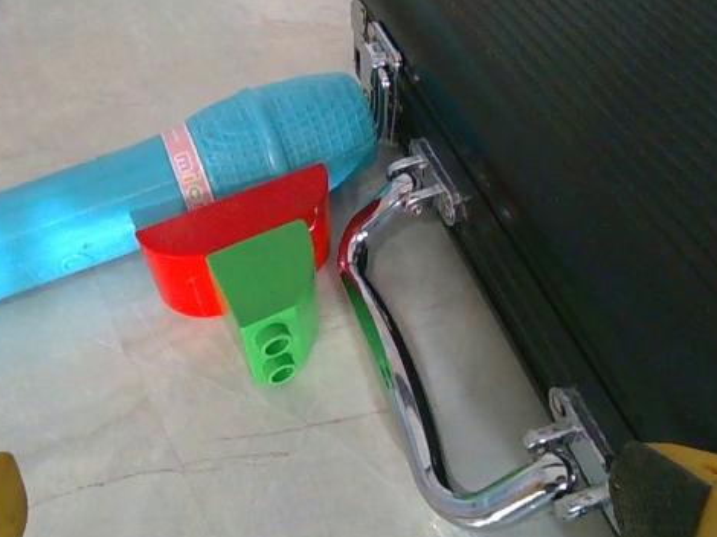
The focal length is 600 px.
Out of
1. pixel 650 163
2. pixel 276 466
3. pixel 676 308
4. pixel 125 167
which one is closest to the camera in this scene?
pixel 676 308

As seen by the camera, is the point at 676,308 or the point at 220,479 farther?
the point at 220,479

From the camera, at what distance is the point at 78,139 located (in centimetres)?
25.3

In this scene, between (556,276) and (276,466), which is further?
(276,466)

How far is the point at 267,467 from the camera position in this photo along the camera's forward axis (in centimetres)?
16.5

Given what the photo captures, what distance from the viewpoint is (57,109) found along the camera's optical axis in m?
0.27

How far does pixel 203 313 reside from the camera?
193 mm

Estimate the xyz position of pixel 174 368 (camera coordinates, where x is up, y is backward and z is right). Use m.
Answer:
(-0.031, -0.183, -0.057)

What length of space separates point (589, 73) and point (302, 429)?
126 millimetres

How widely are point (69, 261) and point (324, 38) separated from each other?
0.584 ft

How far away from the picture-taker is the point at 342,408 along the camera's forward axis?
176 mm

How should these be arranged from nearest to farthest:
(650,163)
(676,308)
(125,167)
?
(676,308) < (650,163) < (125,167)

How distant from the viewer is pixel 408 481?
163 millimetres

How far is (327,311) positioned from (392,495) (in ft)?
0.20

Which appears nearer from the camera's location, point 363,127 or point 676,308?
point 676,308

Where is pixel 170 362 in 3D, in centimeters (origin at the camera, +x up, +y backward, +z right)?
(-2.9, -18.5, -5.9)

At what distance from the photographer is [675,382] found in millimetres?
111

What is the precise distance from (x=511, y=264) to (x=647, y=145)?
4.3 cm

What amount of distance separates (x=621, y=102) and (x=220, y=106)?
122 millimetres

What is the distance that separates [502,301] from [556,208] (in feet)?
0.10

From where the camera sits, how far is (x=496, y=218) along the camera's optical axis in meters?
0.15

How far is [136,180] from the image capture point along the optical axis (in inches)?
7.27

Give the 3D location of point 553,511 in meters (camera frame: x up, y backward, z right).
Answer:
(-0.062, -0.156, 0.049)
